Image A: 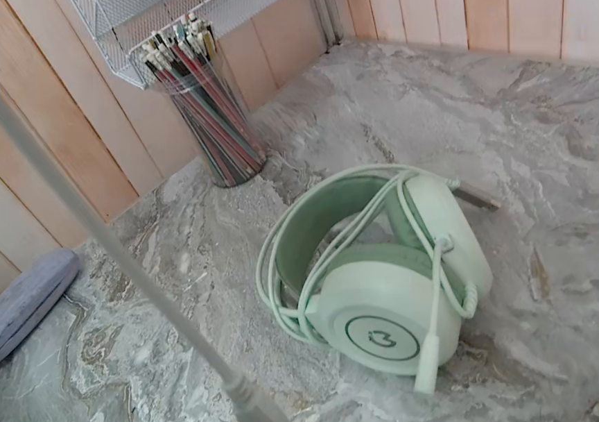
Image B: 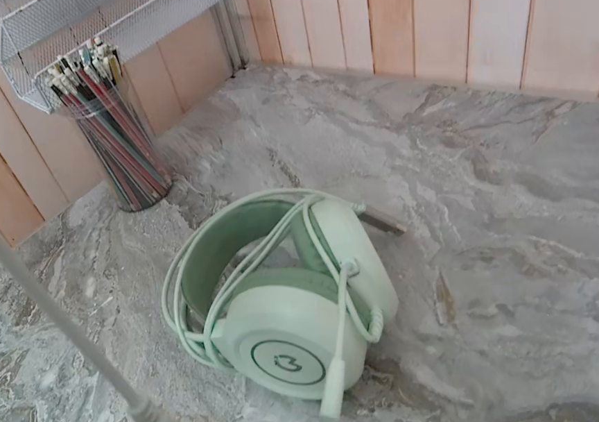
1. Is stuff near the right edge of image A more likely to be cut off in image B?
No
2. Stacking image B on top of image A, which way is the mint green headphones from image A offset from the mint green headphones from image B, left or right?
Right
